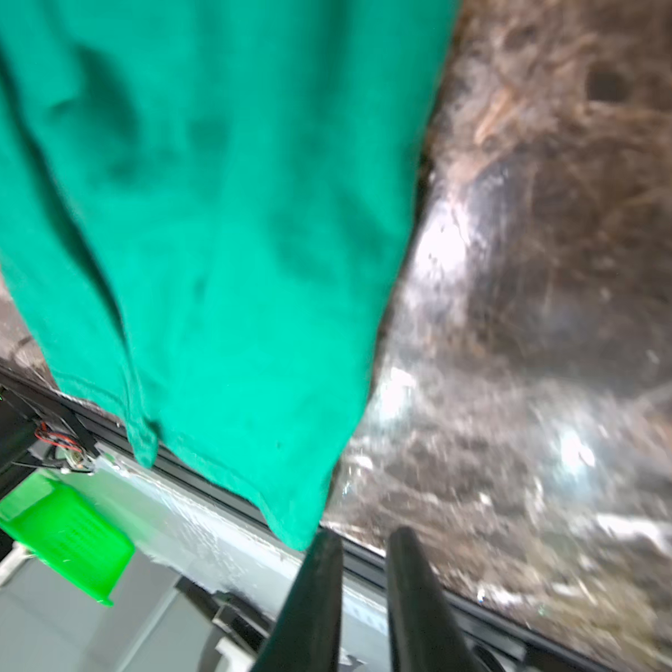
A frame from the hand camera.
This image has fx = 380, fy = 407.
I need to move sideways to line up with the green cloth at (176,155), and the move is 2 in left.
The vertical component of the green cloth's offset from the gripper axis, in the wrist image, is 3 in up.
